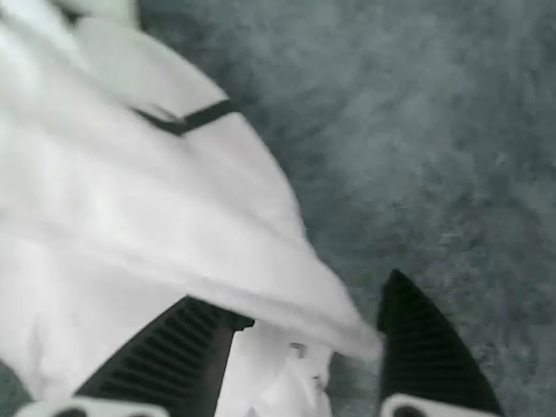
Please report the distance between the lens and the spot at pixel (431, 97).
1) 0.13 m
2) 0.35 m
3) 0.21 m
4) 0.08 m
1)
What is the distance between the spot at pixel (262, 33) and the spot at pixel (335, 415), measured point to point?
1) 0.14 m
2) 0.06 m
1)
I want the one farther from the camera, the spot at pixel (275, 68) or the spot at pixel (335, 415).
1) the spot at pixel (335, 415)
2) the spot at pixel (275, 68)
1)
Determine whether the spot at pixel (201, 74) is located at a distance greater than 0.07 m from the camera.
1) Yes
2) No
1)
